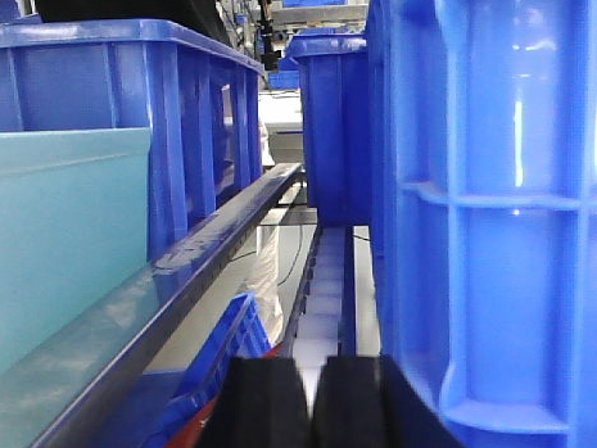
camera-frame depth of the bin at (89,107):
17.1 in
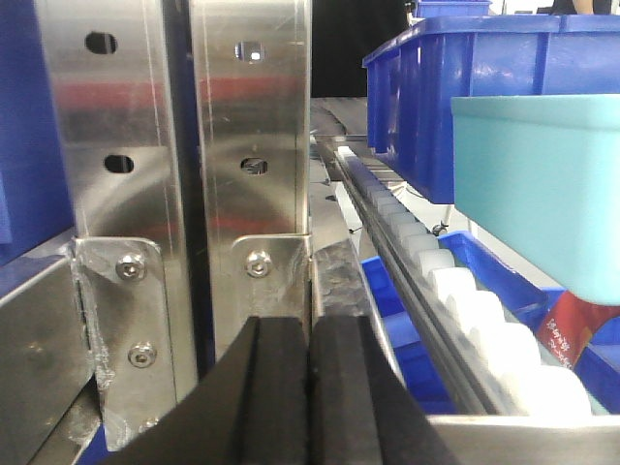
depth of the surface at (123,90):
8.1 in
